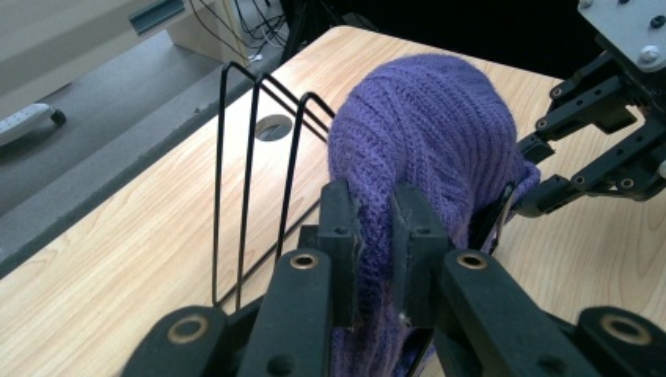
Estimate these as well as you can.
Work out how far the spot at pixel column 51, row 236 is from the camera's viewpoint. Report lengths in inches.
Close to 43.4in.
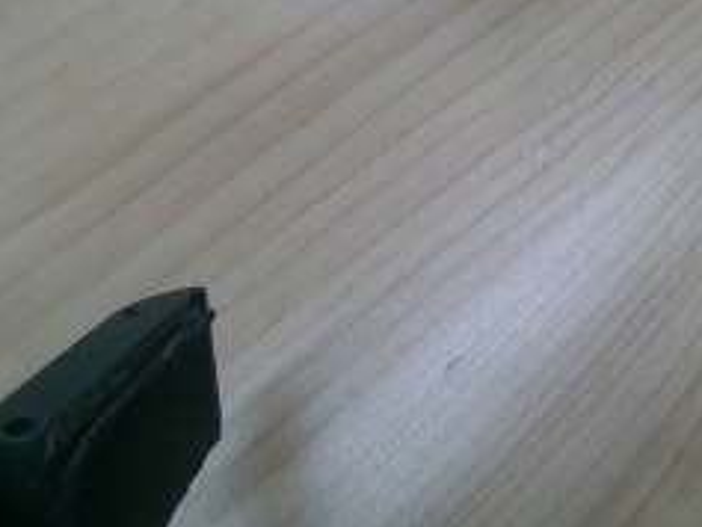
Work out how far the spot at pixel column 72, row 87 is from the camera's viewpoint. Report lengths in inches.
Close to 6.2in.
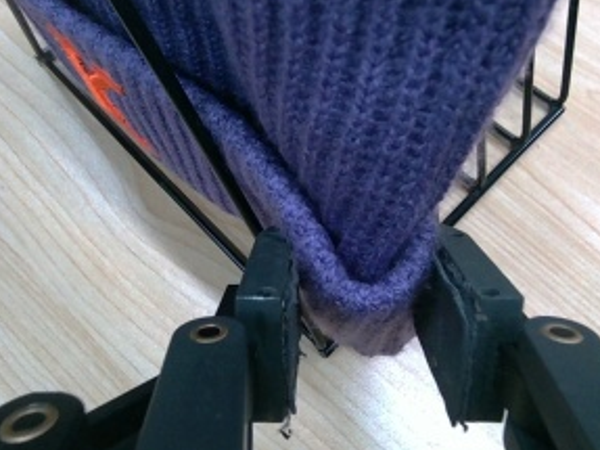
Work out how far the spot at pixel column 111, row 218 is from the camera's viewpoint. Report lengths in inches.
Close to 7.4in.
